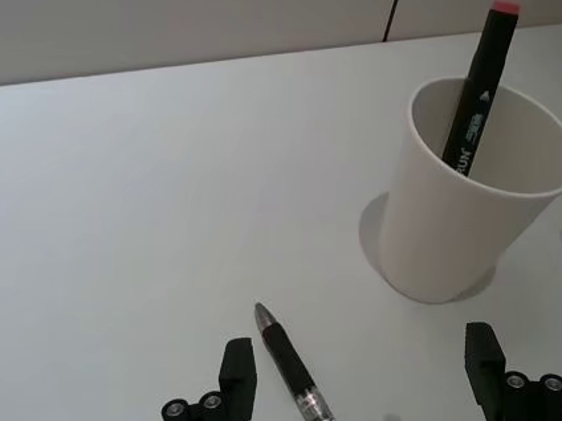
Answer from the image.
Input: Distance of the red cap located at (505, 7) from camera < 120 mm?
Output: nope
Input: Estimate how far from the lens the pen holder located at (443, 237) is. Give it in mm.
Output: 249 mm
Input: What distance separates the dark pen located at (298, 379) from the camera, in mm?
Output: 255 mm
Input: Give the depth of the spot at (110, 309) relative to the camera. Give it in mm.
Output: 275 mm
